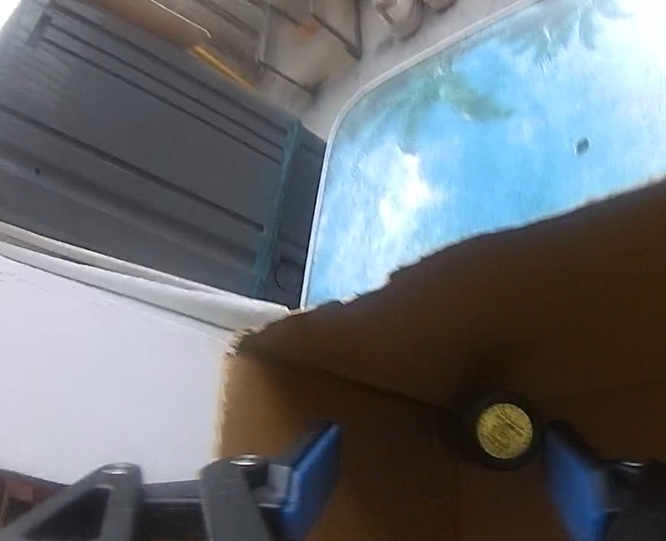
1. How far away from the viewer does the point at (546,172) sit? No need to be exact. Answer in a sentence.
In this image, the depth of the point at (546,172) is roughly 25 cm.
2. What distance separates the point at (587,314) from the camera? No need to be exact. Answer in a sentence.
The camera is separated from the point at (587,314) by 12 cm.
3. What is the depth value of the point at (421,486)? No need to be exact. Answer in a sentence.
The distance between the lens and the point at (421,486) is 20 cm.
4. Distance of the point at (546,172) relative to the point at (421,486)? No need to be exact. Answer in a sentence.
The vector from the point at (421,486) to the point at (546,172) has a length of 15 cm.
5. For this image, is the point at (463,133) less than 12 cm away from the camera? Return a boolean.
false
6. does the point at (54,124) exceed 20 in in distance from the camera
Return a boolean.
true
